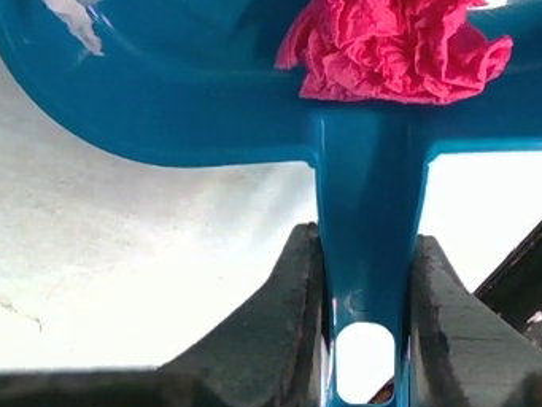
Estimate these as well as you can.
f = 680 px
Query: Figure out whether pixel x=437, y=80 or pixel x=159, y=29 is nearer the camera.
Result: Pixel x=437, y=80
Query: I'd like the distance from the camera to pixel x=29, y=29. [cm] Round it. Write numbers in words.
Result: Twelve centimetres
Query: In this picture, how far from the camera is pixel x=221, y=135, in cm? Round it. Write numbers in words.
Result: Thirteen centimetres
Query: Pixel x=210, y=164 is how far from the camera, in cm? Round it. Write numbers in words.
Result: Thirteen centimetres
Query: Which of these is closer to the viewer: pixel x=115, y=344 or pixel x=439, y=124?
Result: Pixel x=439, y=124
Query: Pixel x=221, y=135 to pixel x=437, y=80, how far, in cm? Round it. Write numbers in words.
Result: Four centimetres
